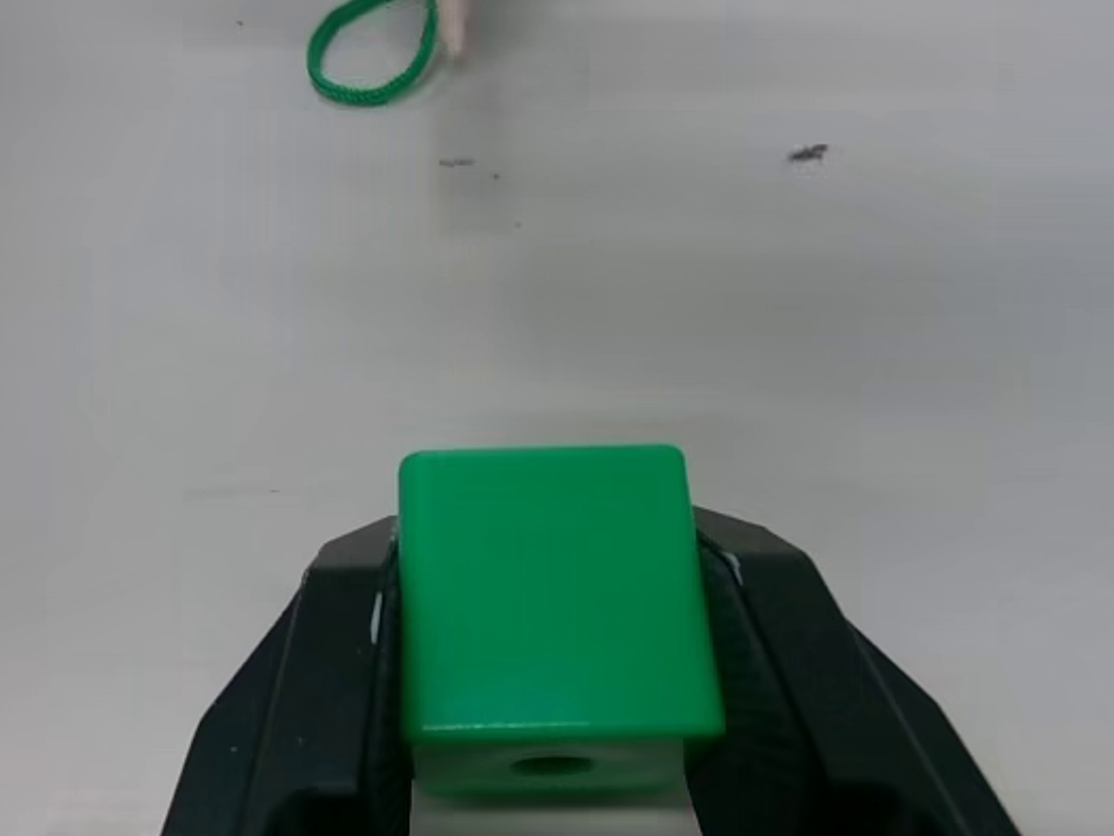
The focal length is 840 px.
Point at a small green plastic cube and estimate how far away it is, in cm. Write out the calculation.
Position in the image: (554, 607)
Edge pixels: (405, 600), (704, 590)
Apparent size = √((704 − 405)² + (600 − 590)²) = 299 px
Physical size ≈ 2.7 cm
Distance = focal length × physical size ÷ apparent size = 840 × 2.7 ÷ 299 = 7.6 cm
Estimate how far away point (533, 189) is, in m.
0.14
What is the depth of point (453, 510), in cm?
8.1
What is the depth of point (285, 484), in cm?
11.5
